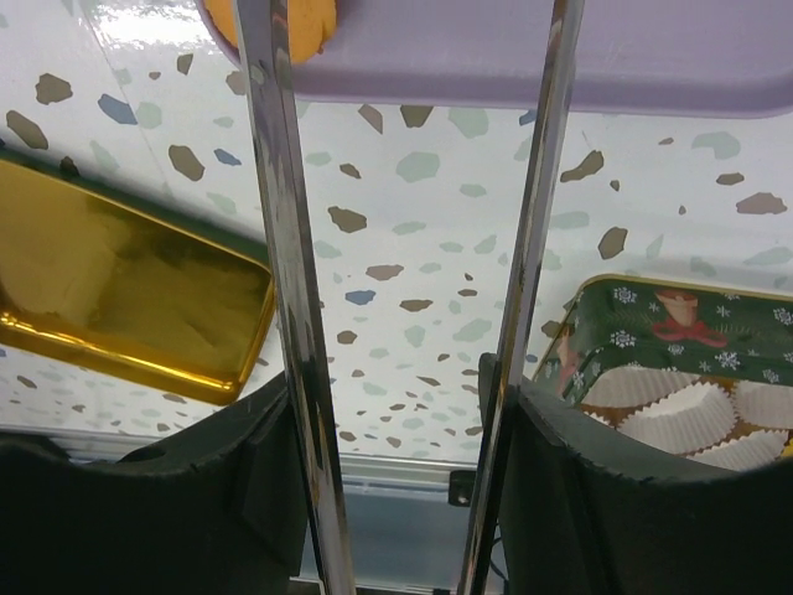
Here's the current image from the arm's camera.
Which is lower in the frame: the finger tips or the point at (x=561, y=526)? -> In the frame, the point at (x=561, y=526) appears lower than the finger tips.
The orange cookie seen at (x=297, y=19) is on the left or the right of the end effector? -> Left, as far as I can tell.
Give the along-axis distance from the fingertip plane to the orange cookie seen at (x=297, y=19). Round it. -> About 9cm.
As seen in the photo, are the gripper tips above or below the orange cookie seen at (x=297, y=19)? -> In the photo, the gripper tips are below the orange cookie seen at (x=297, y=19).
